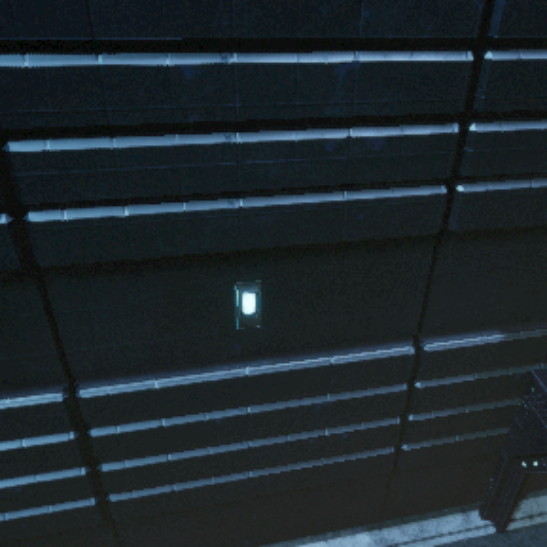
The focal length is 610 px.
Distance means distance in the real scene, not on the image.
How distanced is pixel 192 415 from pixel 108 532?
150 inches

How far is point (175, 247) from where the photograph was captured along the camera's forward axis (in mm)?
8679

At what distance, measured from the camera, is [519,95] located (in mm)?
8306

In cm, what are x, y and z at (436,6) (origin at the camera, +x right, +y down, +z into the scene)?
(200, -315, 749)

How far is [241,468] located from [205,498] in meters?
1.08

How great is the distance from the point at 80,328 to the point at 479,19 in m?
6.98

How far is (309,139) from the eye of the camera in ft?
26.7

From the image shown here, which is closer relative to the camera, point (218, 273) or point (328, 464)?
point (218, 273)

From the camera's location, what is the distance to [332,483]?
12.9m

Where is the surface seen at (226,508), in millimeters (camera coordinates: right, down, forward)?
(-957, 5066, 12630)

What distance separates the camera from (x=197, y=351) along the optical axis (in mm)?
10077

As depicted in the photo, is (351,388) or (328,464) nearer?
(351,388)

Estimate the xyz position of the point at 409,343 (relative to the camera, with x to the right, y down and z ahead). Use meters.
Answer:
(2.54, 1.33, 10.83)

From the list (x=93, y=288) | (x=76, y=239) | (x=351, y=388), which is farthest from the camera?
(x=351, y=388)

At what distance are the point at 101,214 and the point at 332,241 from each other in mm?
3223

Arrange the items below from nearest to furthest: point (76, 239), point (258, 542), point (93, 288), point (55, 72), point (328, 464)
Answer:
point (55, 72) → point (76, 239) → point (93, 288) → point (328, 464) → point (258, 542)

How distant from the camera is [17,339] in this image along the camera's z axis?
9338 millimetres

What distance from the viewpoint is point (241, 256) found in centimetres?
921

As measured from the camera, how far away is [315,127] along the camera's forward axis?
8218 millimetres

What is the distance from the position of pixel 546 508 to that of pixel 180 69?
1357 cm

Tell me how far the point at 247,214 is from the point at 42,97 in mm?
2798

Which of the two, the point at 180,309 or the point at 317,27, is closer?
the point at 317,27

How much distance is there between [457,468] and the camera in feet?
44.3
